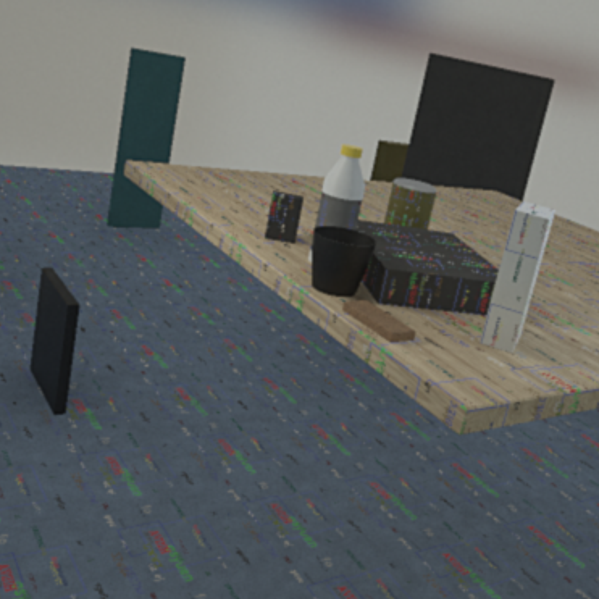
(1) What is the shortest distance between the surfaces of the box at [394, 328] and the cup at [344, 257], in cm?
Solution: 3.5
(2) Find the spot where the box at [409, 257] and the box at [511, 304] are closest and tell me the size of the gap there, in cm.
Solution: 3.5
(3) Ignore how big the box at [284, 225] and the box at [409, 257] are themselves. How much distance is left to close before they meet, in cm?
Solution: 6.4
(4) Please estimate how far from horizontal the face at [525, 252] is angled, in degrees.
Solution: 90
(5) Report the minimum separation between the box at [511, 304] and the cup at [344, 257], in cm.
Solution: 16.1
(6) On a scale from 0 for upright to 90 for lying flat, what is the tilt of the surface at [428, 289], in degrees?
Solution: 0
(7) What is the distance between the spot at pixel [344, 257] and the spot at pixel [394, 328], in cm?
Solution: 12.4
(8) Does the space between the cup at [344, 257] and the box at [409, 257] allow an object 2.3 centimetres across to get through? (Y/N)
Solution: N
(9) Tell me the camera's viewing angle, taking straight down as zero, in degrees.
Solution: 70
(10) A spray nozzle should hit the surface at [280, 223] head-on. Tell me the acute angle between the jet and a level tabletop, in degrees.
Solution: 0
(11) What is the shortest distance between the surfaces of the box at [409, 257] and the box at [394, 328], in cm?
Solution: 3.1
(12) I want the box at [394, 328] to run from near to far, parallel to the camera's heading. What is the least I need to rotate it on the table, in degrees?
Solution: 37
